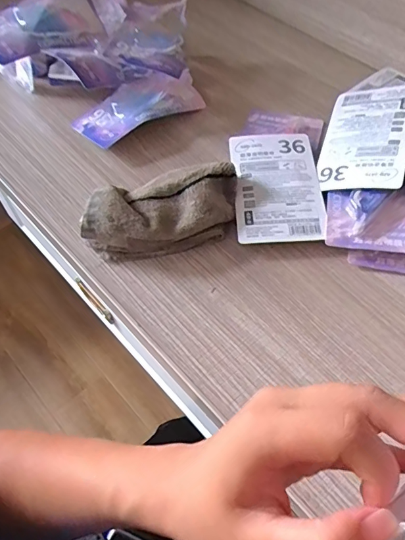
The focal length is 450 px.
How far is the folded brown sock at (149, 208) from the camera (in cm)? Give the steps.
Edge pixels: (80, 233), (235, 197)
Actual size: about 16.7 cm
Size in pixels = sqrt((235 - 80)^2 + (233 - 197)^2) = 159 px
Depth = focal length * actual size / size in pixels = 450 * 16.7 / 159 = 47.3 cm
